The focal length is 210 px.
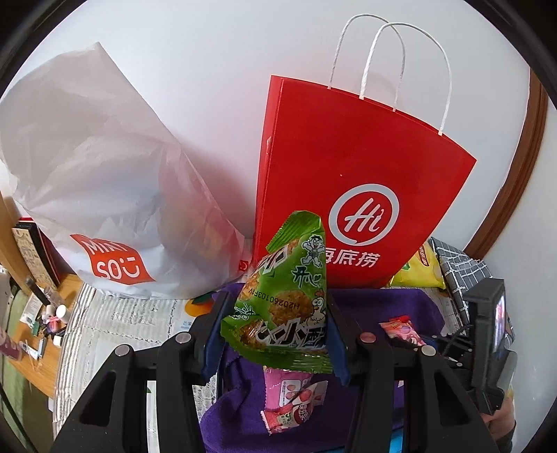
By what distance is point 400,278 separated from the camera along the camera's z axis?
323 mm

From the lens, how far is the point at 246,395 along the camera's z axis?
19.6 centimetres

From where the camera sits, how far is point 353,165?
0.173 metres

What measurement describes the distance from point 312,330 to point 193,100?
0.288m

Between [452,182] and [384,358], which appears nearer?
[384,358]

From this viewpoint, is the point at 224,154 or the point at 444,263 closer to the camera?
the point at 224,154

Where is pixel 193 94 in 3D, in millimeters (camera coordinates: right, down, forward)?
(-106, -192, 215)

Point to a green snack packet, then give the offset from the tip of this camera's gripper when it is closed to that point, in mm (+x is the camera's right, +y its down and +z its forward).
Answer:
[288,289], offset (6, -14, -37)

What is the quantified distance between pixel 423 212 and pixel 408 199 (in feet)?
0.111

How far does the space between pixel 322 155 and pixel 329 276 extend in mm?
171

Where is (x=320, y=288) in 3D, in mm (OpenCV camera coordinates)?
(21, 21, 97)

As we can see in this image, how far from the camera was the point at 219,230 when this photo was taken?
25.3 cm

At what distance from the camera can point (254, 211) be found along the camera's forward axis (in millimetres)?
347

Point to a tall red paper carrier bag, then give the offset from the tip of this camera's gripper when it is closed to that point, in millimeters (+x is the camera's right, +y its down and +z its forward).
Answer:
(348,167), offset (66, -101, 44)

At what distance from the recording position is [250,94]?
22.6cm

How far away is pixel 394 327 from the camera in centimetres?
25.0

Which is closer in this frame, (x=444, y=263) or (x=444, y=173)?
(x=444, y=173)

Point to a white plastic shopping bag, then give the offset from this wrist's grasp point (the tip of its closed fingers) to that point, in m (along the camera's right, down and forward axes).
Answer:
(103, 180), offset (-0.121, -0.078, -0.019)

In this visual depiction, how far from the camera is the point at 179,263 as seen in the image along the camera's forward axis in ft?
0.655

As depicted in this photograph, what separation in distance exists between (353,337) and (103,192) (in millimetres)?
178
